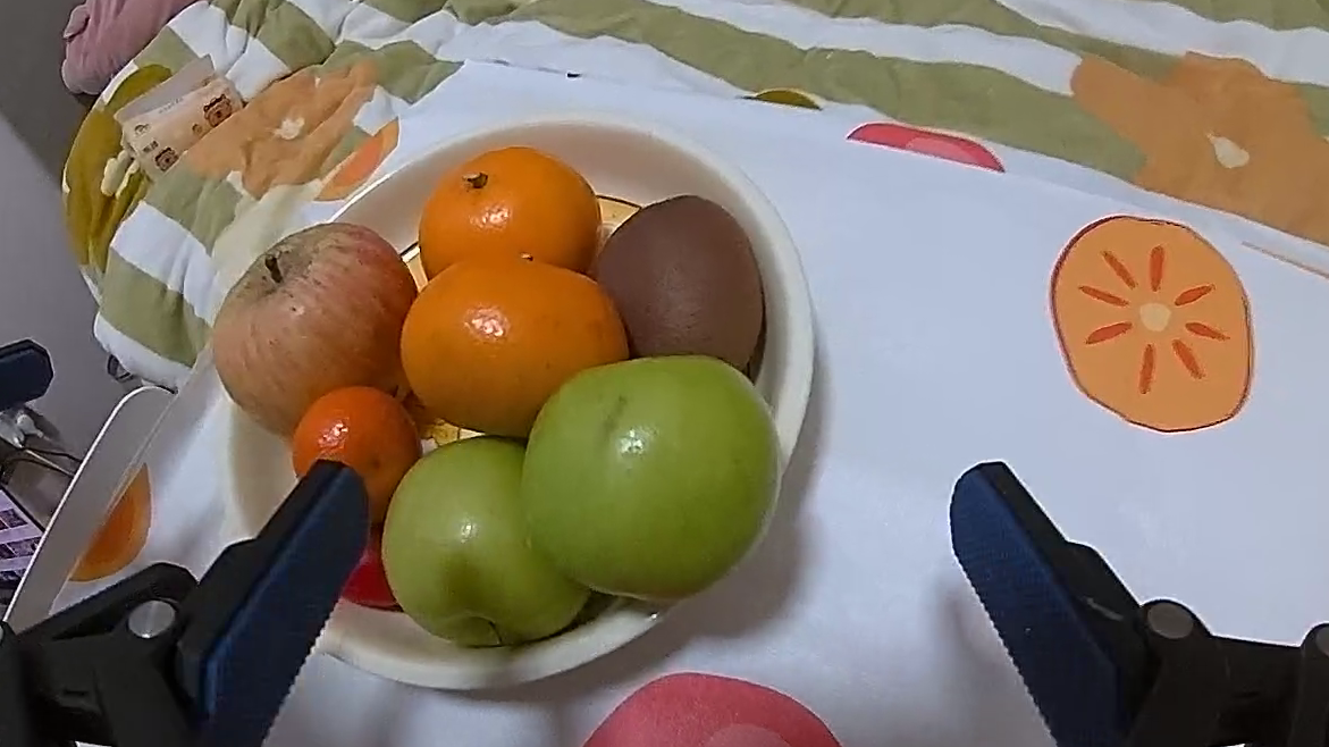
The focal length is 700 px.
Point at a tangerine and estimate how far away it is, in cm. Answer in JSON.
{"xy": [515, 199], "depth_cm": 20.7}
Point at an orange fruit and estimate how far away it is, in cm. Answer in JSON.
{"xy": [1152, 317], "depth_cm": 18.8}
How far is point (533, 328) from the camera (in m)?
0.160
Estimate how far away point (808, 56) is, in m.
0.599
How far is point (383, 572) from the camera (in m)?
0.170
